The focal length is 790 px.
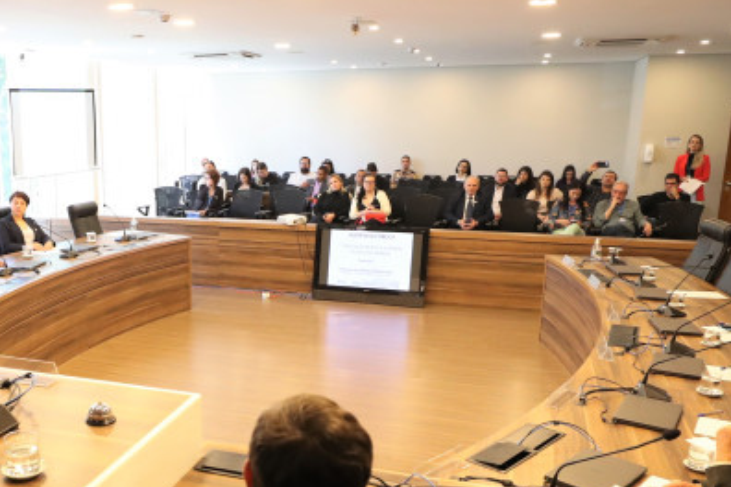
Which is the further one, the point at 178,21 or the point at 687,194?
the point at 687,194

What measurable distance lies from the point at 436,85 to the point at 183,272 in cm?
762

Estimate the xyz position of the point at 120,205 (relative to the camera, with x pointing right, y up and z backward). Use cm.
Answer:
(-432, 68, -1344)

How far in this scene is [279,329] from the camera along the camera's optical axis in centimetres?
720

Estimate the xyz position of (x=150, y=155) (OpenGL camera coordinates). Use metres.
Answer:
(-3.94, 1.60, -14.09)

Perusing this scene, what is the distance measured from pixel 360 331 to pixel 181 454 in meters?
5.23

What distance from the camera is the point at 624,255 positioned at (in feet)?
26.2

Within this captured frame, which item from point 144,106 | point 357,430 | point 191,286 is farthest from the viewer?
point 144,106

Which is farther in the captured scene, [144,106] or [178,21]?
[144,106]

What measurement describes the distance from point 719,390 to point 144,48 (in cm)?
824

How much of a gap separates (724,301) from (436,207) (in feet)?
14.2

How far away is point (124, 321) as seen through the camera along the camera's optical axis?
22.7 feet

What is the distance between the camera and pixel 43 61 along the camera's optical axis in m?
10.8

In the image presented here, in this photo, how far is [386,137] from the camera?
1456 cm

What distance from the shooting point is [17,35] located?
8.08m

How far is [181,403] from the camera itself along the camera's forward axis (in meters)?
2.22

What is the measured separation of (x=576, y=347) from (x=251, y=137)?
10.2 m

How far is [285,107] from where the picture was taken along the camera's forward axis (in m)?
14.8

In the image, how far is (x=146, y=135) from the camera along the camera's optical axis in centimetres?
1390

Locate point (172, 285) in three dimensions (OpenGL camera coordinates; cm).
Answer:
(-195, -41, -771)

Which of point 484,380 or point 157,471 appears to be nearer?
point 157,471

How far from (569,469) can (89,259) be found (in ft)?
15.9

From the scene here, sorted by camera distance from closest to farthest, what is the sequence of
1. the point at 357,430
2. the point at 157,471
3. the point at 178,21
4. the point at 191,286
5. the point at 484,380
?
the point at 357,430, the point at 157,471, the point at 484,380, the point at 178,21, the point at 191,286
